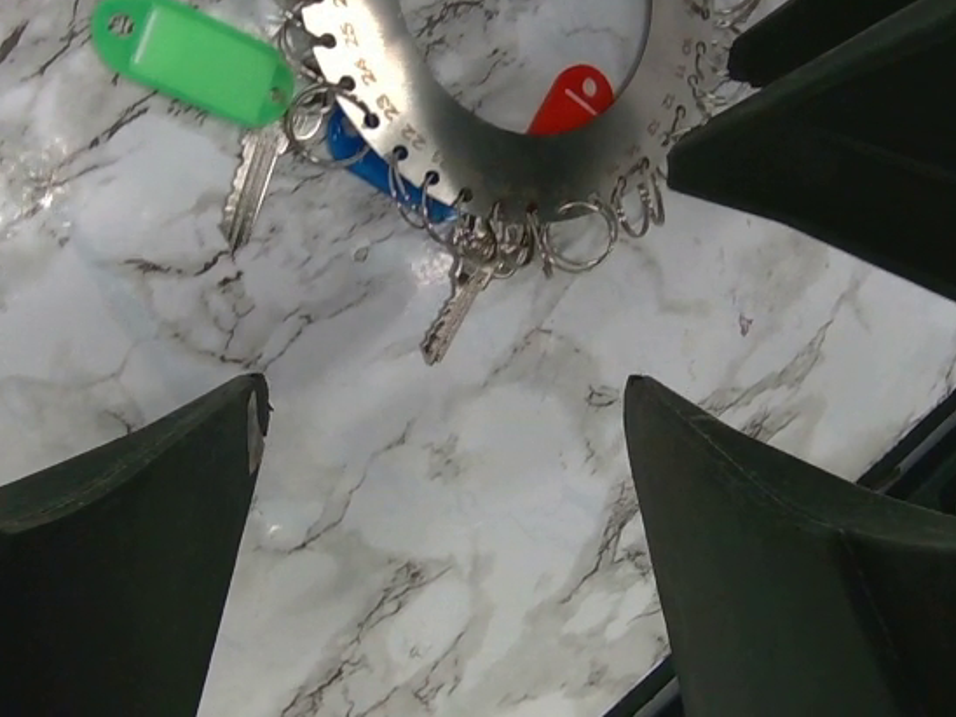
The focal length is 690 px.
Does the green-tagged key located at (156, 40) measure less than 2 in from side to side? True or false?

true

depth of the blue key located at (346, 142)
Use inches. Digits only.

7.5

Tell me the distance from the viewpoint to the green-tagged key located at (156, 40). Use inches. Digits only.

6.6

